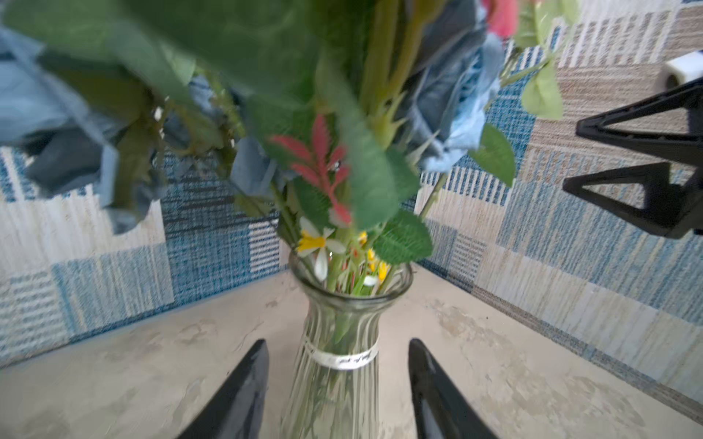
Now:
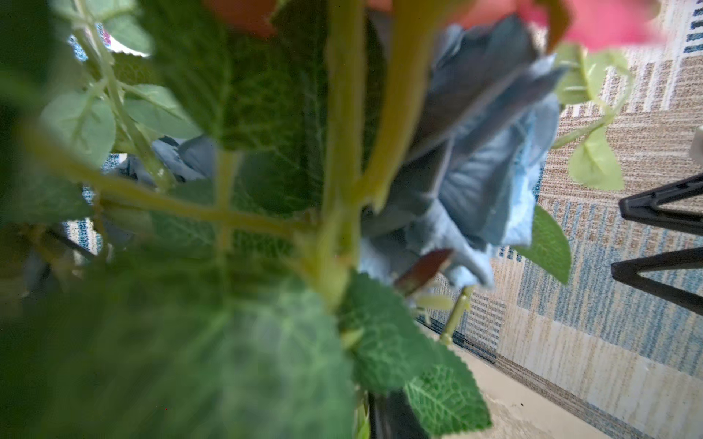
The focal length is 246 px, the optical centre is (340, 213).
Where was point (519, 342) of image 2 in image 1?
[493, 275]
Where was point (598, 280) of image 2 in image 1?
[567, 221]
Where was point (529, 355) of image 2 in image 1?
[500, 285]
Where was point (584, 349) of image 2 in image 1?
[545, 279]
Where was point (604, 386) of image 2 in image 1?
[556, 307]
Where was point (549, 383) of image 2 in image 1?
[513, 306]
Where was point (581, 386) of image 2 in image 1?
[539, 308]
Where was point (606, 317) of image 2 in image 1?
[567, 252]
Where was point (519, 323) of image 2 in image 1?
[495, 258]
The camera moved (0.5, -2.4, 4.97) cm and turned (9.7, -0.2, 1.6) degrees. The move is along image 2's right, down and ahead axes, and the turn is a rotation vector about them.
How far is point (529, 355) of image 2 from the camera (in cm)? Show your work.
In image 1: (500, 285)
Lens distortion: small, but non-square pixels can throw off triangulation
Depth: about 48.5 cm
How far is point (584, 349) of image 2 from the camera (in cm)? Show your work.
In image 1: (545, 279)
Lens distortion: small, but non-square pixels can throw off triangulation
Depth: about 42.5 cm
